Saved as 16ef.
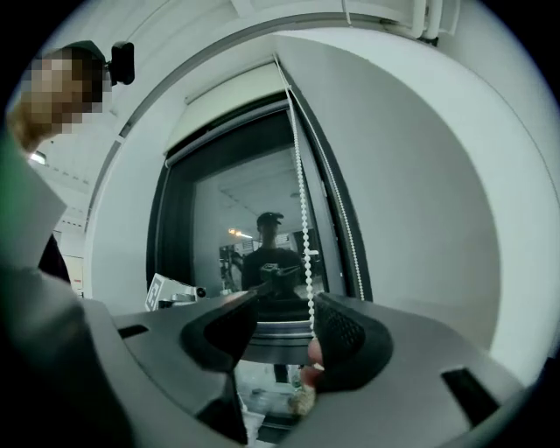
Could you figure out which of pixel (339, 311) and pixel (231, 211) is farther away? pixel (231, 211)
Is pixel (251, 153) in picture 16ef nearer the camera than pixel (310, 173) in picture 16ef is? no
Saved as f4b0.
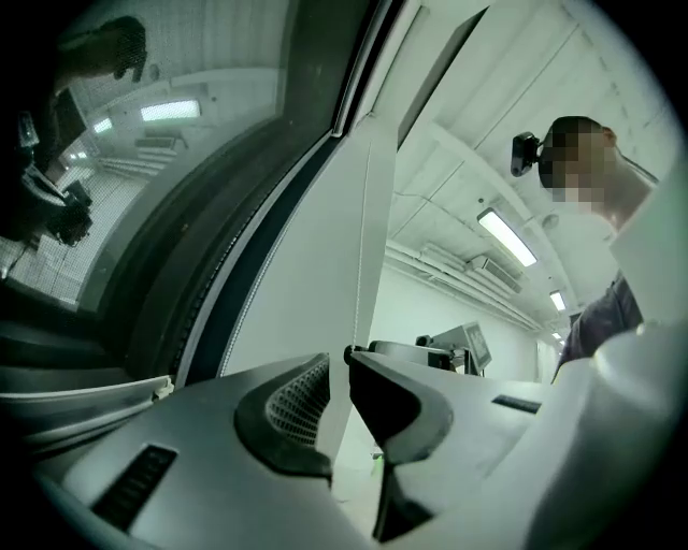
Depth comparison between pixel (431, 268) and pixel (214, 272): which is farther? pixel (431, 268)
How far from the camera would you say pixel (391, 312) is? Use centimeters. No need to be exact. roughly 231 cm
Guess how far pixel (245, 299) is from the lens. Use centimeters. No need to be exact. roughly 26 cm
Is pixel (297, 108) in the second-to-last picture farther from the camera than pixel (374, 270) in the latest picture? yes
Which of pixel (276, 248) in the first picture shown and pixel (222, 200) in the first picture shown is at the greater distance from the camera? pixel (222, 200) in the first picture shown
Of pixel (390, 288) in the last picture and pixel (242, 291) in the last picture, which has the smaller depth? pixel (242, 291) in the last picture
